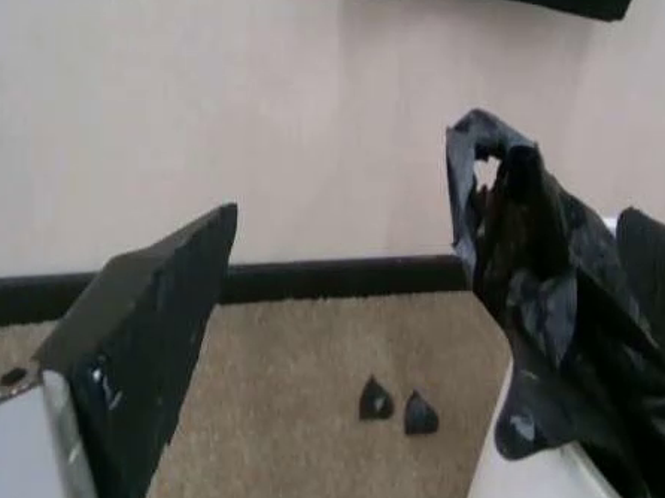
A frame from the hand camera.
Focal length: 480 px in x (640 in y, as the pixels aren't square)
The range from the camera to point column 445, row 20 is 517 mm.
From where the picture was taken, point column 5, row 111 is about 507 mm away.
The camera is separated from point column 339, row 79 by 538 mm.
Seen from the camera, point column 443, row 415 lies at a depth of 621 mm.
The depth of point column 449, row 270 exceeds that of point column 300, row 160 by 136 mm.
